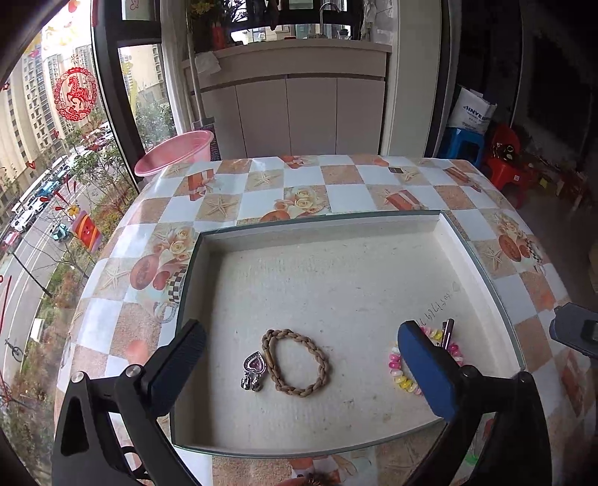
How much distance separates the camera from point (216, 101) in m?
1.063

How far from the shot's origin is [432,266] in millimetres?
232

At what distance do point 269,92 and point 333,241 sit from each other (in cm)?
123.6

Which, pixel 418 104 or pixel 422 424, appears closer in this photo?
pixel 422 424

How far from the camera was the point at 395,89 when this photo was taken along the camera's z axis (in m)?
0.946

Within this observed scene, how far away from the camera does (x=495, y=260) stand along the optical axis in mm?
232

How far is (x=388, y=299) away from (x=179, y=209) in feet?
1.014

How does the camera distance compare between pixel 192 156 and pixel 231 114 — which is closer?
pixel 192 156

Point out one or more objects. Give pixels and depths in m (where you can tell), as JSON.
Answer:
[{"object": "brown braided bracelet", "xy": [321, 363]}, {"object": "table", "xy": [336, 194], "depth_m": 0.325}, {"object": "pink-yellow coil bracelet", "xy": [400, 378]}, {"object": "silver heart charm", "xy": [254, 368], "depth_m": 0.165}, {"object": "pink basin", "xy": [176, 153], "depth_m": 0.956}, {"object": "shallow white tray", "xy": [441, 224], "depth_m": 0.248}]

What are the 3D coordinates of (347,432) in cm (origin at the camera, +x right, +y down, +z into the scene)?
(3.5, 13.3, 13.4)

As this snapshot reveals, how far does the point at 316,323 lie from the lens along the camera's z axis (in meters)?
0.197

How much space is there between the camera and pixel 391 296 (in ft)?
0.689

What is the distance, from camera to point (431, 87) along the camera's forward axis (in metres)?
0.885

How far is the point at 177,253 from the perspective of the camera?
0.837 feet

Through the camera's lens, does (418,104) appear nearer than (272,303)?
No

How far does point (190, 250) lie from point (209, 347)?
128 mm

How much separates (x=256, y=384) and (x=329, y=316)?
87mm

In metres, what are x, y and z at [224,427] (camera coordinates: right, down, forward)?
(-0.061, 0.136, 0.138)
